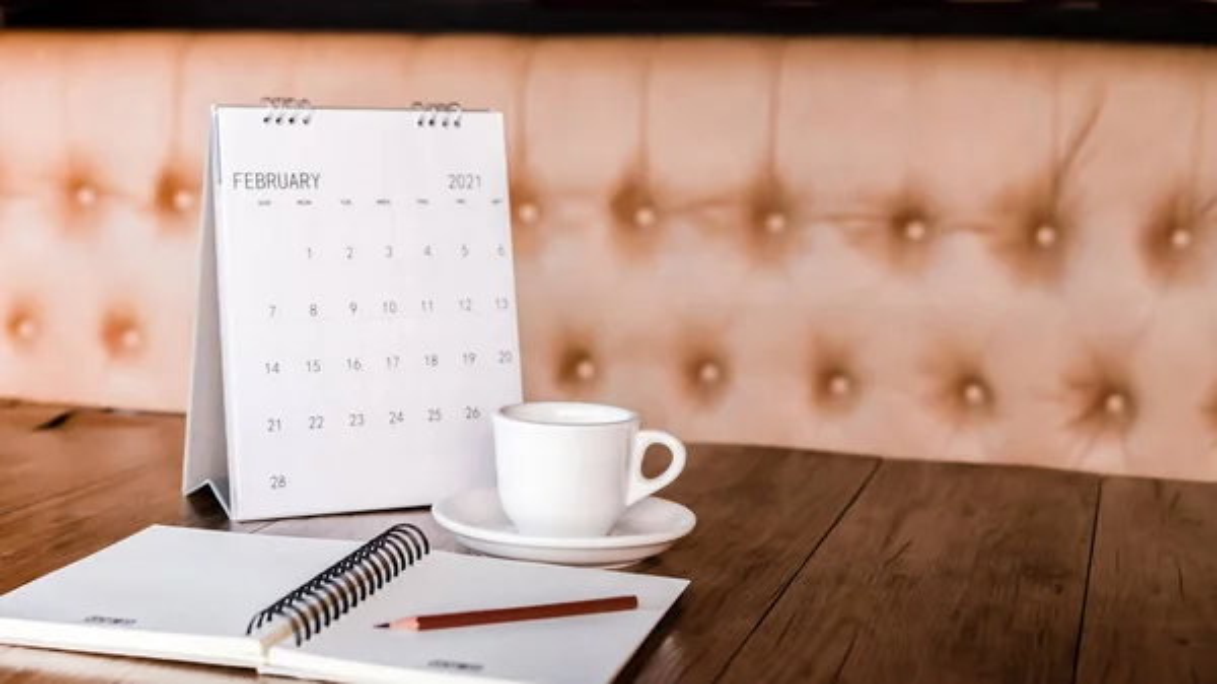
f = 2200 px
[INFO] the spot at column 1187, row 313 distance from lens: 1.5 m
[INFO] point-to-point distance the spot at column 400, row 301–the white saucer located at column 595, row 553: 0.2 m
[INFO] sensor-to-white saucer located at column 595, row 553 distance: 1.1 m
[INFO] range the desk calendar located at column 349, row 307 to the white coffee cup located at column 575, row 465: 0.2 m
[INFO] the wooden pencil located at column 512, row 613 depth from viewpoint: 1.0 m
